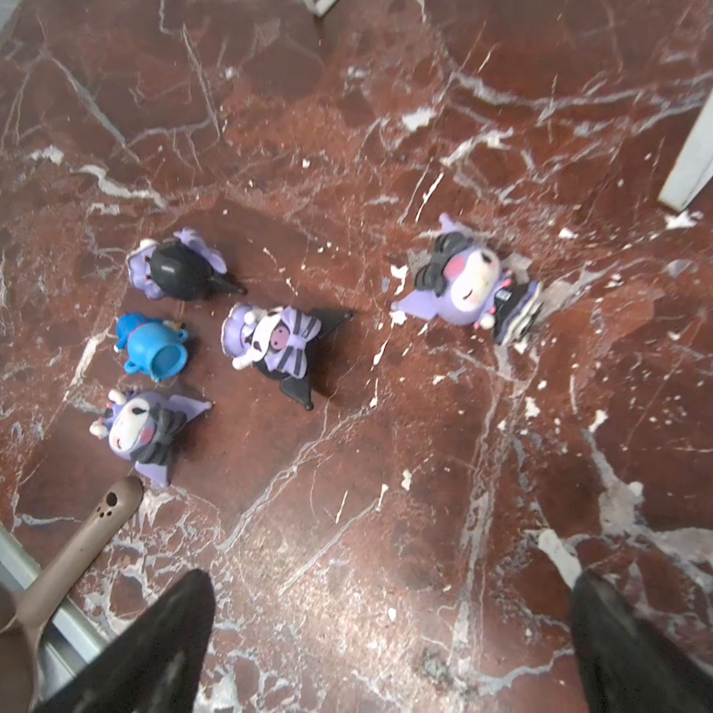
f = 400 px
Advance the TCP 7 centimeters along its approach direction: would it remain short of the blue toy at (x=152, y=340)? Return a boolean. True
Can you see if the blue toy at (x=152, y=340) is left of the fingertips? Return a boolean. True
